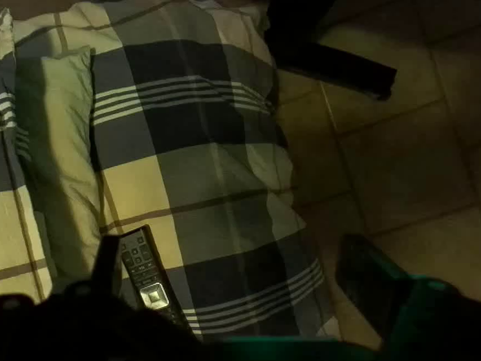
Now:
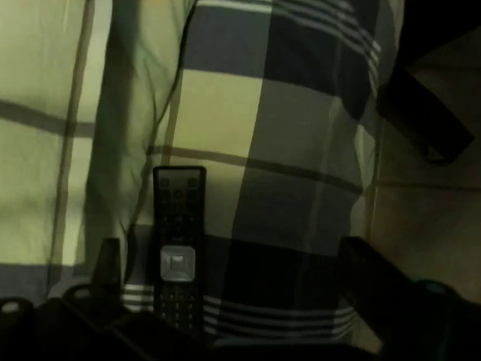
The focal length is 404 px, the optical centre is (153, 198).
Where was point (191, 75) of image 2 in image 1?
[108, 171]
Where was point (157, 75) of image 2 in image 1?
[83, 188]
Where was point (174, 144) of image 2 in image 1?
[120, 217]
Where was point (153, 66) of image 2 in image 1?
[78, 184]
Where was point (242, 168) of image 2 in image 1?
[170, 215]
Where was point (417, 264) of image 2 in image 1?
[405, 189]
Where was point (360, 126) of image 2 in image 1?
[247, 145]
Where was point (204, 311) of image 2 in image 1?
[187, 320]
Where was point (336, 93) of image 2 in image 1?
[210, 141]
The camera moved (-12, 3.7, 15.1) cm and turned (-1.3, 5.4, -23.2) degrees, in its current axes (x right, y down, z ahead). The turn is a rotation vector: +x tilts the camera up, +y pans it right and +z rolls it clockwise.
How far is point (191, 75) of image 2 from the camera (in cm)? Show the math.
In image 1: (108, 171)
Lens distortion: small
Corrected for the turn = (108, 171) rotated by (1.3, -5.4, 23.2) degrees = (86, 138)
Parallax in x = 86 - 191 = -105 px
Pixels from centre = 86 - 153 = -67 px
Depth = (focal length * move right - pixels from centre * move ahead) / parallax = (404 * (-12) - (-67) * 15.1) / (-105) = (-4848 - (-1011.7)) / (-105) = -3836.3 / (-105) = 36.5 cm
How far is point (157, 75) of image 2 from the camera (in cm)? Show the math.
In image 1: (83, 188)
Lens distortion: small
Corrected for the turn = (83, 188) rotated by (1.3, -5.4, 23.2) degrees = (56, 144)
Parallax in x = 56 - 157 = -101 px
Pixels from centre = 56 - 153 = -97 px
Depth = (focal length * move right - pixels from centre * move ahead) / parallax = (404 * (-12) - (-97) * 15.1) / (-101) = (-4848 - (-1464.7)) / (-101) = -3383.3 / (-101) = 33.5 cm
